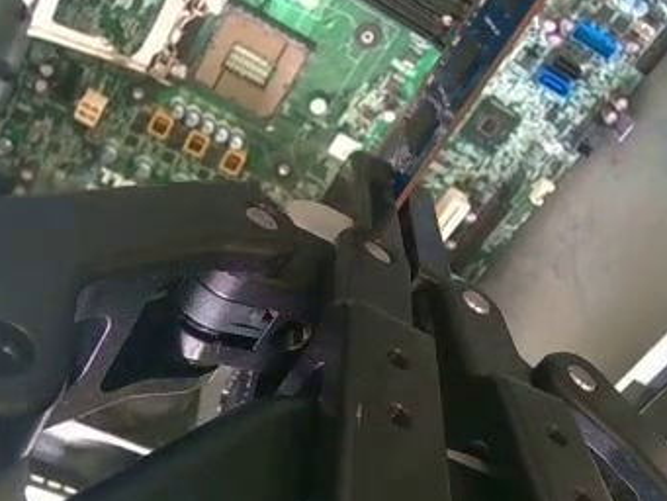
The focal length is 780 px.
Question: Depth of the surface at 658,345 minus depth of the surface at 34,314, in millimeters? A rough figure will do. Return JSON.
Answer: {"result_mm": 165}

Question: please estimate depth for the surface at 644,378
Measure in millimeters. A rough figure will do. Return JSON.
Answer: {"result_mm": 246}

Question: Estimate how far from the lens the surface at 517,292 is. Measure in millimeters. A rough figure will do. Return JSON.
Answer: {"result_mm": 374}

Question: The surface at 343,49 to the surface at 124,204, how far, in millimeters? A rough figure will do. Return JSON.
Answer: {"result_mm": 256}

